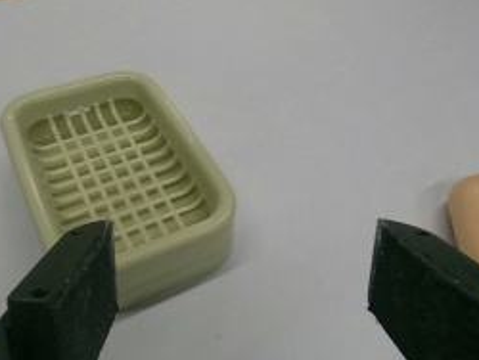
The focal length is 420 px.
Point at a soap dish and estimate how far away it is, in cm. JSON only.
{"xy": [110, 157], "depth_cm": 21.6}
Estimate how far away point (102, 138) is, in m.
0.229
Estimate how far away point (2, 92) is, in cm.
26.6
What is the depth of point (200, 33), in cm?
32.1
